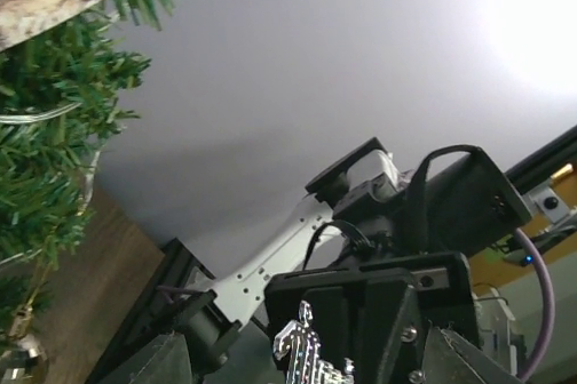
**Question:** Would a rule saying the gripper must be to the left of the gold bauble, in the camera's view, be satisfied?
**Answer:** no

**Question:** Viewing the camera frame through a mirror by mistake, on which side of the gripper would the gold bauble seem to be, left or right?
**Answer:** right

